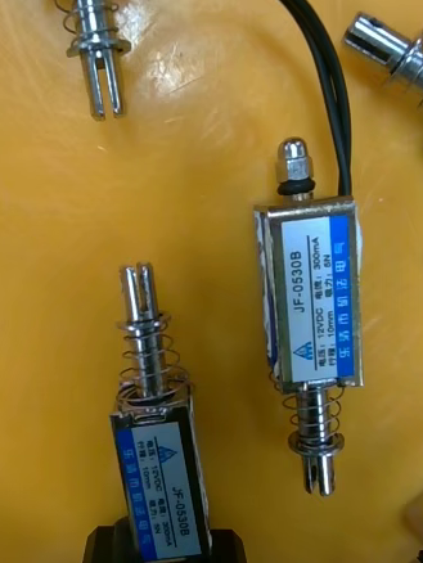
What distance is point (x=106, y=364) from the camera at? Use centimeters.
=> 9.3 cm
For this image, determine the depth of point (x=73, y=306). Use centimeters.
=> 9.1 cm
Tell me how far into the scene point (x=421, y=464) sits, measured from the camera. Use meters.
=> 0.102 m
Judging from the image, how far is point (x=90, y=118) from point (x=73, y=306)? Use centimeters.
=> 3.3 cm
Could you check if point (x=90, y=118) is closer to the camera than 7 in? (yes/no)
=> yes
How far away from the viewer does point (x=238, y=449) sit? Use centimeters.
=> 9.8 cm
